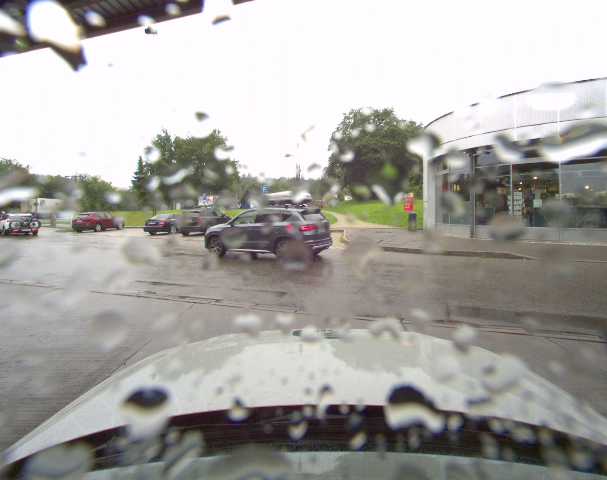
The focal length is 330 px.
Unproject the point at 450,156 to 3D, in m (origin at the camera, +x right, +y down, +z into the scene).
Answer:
(6.81, -3.78, 14.71)

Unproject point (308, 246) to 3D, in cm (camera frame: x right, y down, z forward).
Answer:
(14, 17, 904)

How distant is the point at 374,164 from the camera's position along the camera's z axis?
43.7 metres

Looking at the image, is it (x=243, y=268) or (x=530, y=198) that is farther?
(x=530, y=198)

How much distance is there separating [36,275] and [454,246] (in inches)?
455

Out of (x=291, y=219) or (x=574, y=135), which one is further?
(x=574, y=135)

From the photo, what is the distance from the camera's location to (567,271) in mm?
7336

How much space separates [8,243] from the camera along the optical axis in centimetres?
2362

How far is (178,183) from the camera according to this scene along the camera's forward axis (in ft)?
180

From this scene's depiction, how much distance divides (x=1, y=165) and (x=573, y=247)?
268 ft

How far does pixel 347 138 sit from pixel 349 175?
963cm

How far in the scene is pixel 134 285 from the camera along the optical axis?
7.07 metres

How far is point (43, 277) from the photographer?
801 centimetres

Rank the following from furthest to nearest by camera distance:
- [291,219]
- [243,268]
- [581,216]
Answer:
[581,216], [291,219], [243,268]

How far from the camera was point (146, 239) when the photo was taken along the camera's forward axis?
748 inches

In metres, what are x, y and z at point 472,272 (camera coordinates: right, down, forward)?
(3.85, 0.70, 7.50)

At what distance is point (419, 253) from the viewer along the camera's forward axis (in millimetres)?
10312

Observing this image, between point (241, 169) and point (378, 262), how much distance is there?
49.4m

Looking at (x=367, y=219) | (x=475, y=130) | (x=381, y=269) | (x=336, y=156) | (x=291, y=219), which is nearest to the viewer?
(x=381, y=269)

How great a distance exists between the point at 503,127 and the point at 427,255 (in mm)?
6302

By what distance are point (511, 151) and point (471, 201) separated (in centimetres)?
237

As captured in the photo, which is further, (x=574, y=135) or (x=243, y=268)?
(x=574, y=135)

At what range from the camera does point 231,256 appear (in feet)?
34.7
